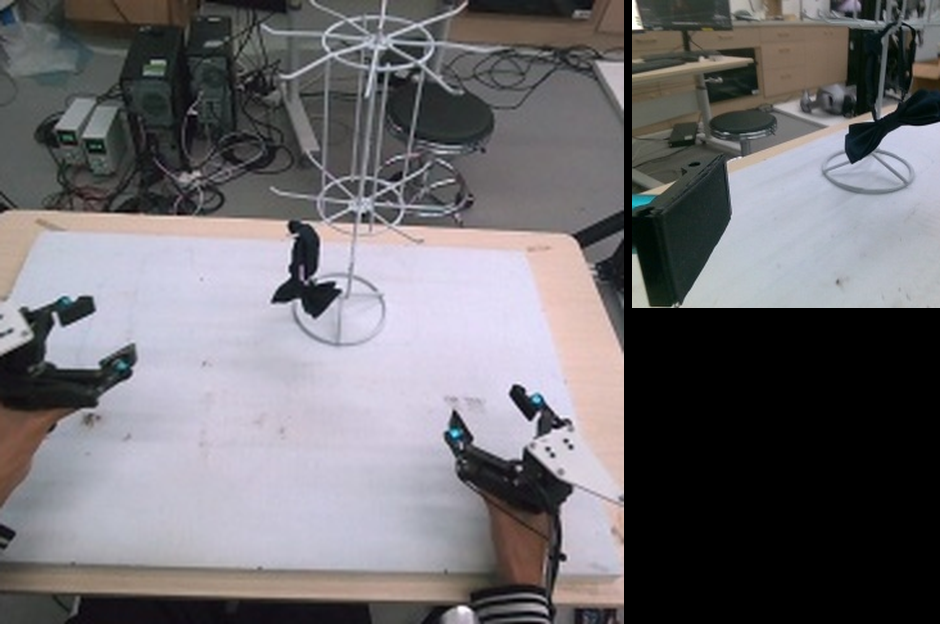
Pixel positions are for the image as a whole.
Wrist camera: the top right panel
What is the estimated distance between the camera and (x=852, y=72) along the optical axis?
3.526 meters

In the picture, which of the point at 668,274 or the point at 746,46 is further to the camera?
the point at 746,46

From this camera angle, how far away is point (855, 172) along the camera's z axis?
1.353 feet

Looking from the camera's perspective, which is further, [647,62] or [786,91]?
[786,91]

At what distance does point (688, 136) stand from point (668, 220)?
2.260 meters

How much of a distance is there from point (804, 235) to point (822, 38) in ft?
10.551

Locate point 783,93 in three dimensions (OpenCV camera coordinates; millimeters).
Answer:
(-11, -674, 3110)

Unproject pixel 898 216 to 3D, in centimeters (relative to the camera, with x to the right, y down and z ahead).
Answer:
(13.2, 7.3, 31.4)

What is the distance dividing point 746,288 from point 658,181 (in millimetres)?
1492

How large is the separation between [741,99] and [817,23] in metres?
1.149

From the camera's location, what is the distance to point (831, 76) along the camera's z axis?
3.444 metres

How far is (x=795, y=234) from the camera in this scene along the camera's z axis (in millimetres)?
302

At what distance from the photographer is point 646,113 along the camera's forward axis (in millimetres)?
1754

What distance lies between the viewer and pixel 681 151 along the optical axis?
6.850ft

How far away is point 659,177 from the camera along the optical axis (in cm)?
176.1

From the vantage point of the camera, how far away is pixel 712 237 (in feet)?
0.281

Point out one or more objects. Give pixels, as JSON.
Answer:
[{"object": "bow tie", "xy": [895, 125]}]

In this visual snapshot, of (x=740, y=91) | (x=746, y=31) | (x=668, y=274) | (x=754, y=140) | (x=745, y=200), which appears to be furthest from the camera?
(x=740, y=91)
